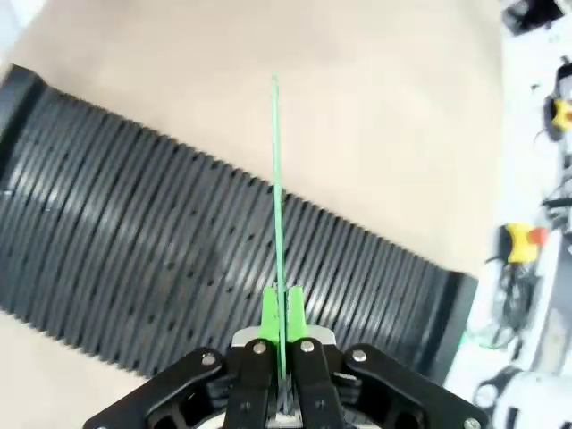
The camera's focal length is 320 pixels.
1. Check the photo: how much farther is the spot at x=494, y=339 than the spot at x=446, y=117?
by 0.169 m
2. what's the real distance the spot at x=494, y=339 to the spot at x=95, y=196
Estimated: 0.675 m.
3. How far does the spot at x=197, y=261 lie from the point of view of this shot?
The depth is 0.234 m.
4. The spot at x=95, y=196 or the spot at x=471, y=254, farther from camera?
I'd go with the spot at x=471, y=254.
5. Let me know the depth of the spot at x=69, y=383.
Depth: 0.203 m.
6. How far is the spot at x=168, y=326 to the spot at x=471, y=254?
Around 0.344 m, point to point.
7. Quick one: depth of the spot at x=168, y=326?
Its depth is about 0.224 m.
